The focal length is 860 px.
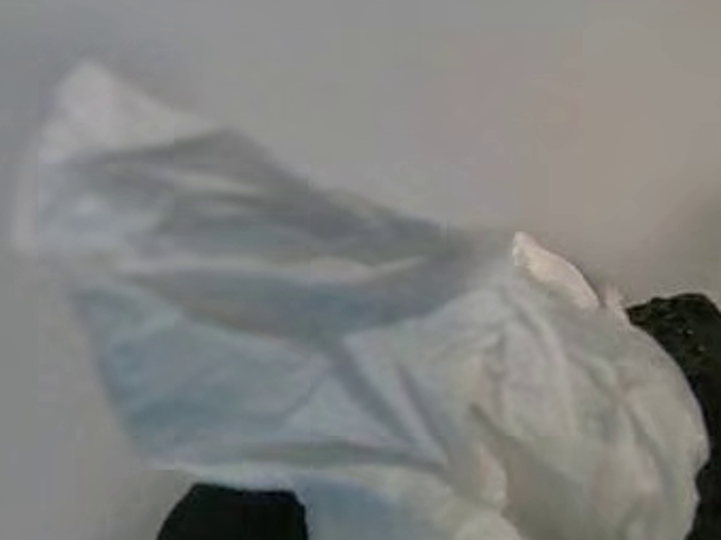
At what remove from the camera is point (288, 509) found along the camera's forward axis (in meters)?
0.067

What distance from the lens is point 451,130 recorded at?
0.109 meters

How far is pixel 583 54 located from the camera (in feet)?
0.363

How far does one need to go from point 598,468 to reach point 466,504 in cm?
1.1

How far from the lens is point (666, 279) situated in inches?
4.03

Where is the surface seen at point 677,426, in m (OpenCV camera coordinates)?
(0.025, 0.012, 0.066)

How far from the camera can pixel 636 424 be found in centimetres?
6.6

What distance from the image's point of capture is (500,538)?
62 mm

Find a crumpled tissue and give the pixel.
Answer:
[364,373]

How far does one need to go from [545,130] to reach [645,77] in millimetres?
15

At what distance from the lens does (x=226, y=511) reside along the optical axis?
6.7cm

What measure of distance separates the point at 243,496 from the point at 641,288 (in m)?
0.057

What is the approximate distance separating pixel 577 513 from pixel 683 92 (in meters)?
0.064

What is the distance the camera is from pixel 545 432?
66mm

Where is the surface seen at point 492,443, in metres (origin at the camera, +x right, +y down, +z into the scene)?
(0.010, 0.013, 0.066)
